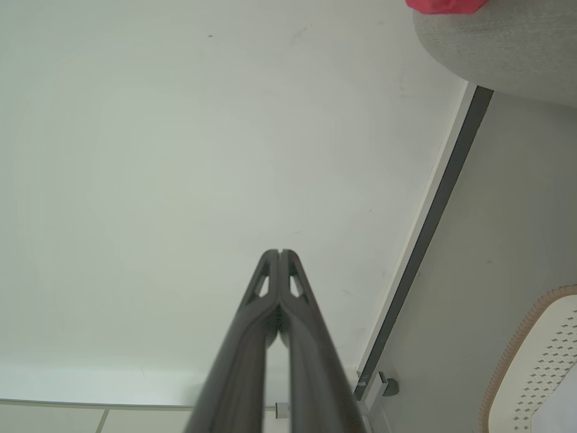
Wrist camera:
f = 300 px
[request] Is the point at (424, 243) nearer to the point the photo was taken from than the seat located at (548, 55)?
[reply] No
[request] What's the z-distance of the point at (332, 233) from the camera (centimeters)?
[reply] 77.9 cm
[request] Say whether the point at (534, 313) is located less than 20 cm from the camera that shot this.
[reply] No
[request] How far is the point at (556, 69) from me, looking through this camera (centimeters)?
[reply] 21.7 cm
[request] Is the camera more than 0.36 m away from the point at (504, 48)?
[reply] No
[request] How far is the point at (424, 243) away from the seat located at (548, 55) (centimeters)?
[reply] 65.6 cm
